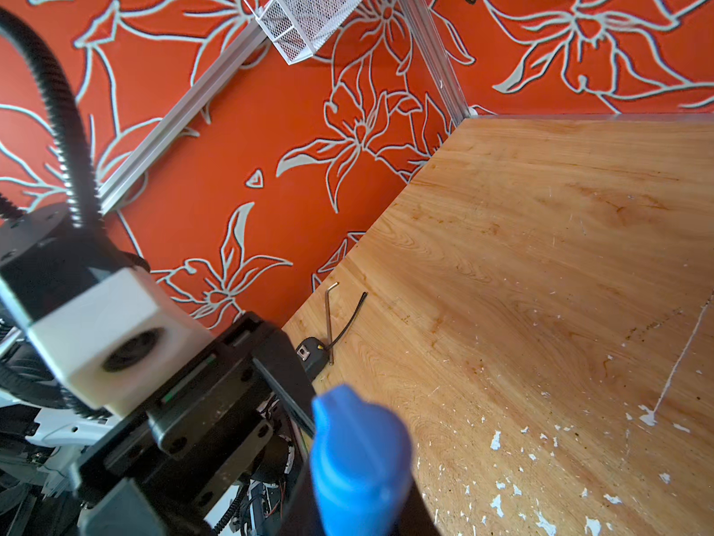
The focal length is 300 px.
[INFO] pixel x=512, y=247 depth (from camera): 47.2 cm.
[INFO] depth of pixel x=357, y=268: 68.3 cm.
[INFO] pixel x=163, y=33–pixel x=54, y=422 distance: 55.0 cm.
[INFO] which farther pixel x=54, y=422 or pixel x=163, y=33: Pixel x=163, y=33.
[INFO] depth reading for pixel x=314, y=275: 77.8 cm.
